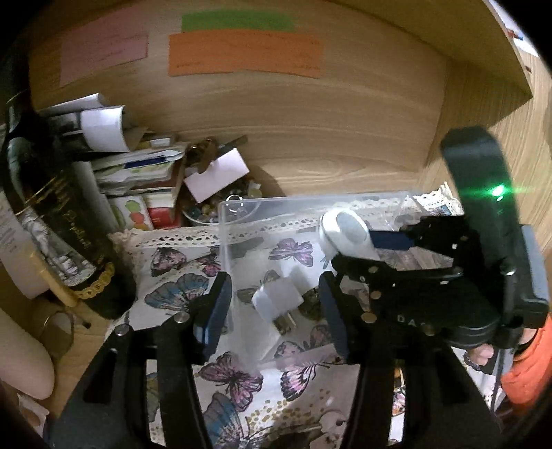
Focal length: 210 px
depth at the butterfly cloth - 199 mm
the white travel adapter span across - 42 mm
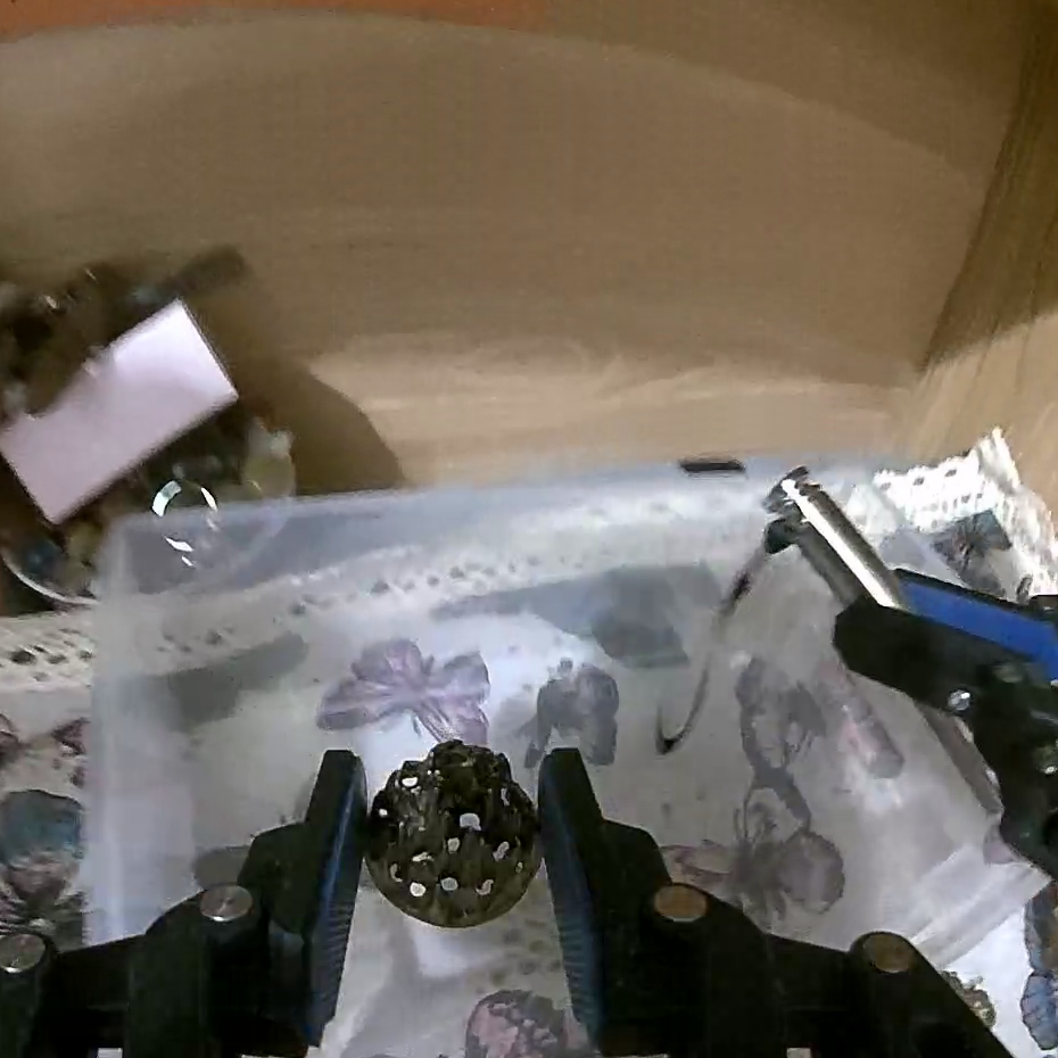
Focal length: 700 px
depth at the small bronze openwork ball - 107 mm
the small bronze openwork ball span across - 30 mm
